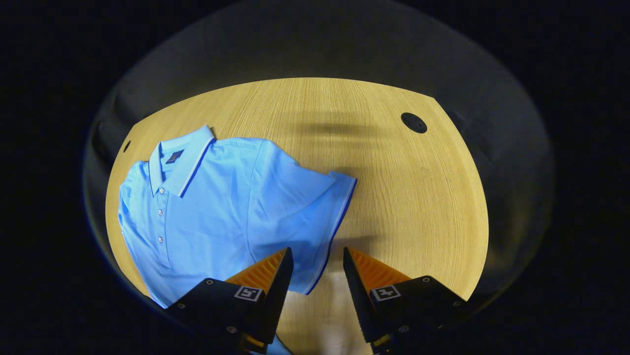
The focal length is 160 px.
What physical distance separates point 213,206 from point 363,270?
0.163 meters

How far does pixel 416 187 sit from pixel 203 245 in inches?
10.20

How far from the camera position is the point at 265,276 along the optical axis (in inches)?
3.47

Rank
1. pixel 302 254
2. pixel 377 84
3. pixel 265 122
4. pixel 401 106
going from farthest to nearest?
pixel 377 84
pixel 401 106
pixel 265 122
pixel 302 254

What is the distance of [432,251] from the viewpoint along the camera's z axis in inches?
5.13

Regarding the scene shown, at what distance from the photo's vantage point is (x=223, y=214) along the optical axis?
0.146 metres

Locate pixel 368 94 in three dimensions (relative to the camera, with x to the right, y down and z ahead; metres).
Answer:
(0.096, -0.178, 0.235)

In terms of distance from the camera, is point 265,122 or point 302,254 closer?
point 302,254

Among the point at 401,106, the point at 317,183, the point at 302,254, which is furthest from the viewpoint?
the point at 401,106

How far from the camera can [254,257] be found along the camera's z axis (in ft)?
0.430

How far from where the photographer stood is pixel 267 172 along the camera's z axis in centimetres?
16.3

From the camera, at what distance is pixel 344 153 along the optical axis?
0.179m

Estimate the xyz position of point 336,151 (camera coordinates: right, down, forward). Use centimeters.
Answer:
(2.5, -4.0, 18.1)

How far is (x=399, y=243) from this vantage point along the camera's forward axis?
5.41 inches

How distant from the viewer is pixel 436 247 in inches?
5.20

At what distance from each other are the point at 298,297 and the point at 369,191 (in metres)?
0.146

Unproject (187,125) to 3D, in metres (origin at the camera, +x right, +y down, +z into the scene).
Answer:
(-0.239, -0.118, 0.204)

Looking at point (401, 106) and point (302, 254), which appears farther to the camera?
point (401, 106)

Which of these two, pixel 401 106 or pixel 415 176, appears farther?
pixel 401 106

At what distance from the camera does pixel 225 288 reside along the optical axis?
0.197ft

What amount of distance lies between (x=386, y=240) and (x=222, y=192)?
18.4 centimetres

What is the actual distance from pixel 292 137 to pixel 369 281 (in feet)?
0.604

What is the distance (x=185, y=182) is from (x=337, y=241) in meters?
0.203
